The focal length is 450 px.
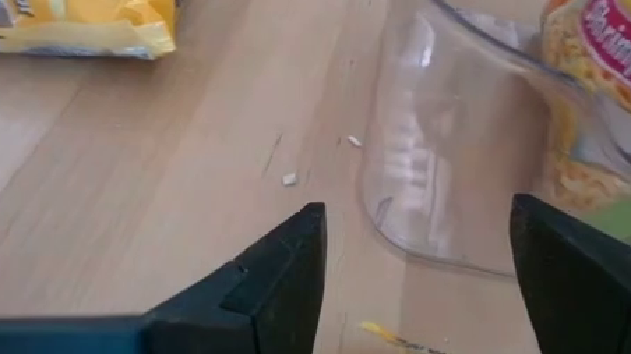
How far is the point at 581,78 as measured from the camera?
157mm

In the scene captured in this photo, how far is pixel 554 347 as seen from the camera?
83 mm

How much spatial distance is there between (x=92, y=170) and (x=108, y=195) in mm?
12

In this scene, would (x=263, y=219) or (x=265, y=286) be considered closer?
(x=265, y=286)

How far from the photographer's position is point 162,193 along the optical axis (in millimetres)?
168

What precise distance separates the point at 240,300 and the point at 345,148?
126 mm

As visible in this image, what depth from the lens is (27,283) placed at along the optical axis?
14.7 centimetres

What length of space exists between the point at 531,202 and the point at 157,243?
117 millimetres

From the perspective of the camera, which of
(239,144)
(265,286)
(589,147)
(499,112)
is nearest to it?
(265,286)

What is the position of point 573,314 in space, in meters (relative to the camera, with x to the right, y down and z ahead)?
(0.045, 0.024, 0.076)

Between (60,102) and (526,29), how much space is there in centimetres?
22.9

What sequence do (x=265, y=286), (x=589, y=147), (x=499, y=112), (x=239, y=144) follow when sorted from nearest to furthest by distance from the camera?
(x=265, y=286) < (x=589, y=147) < (x=239, y=144) < (x=499, y=112)

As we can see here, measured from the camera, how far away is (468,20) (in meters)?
0.24

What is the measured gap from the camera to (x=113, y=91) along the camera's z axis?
0.19 m

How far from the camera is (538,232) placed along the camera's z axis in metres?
0.09

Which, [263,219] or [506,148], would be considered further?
[506,148]

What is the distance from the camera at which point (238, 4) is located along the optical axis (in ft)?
0.74

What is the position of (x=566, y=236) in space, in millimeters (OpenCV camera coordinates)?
(47, 11, 80)

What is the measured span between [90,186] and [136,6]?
0.219ft

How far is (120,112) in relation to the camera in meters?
0.18

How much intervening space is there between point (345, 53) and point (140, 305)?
13.6 centimetres

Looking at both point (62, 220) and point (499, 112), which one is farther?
point (499, 112)

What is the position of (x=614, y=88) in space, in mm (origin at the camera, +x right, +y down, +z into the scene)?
(101, -30, 141)
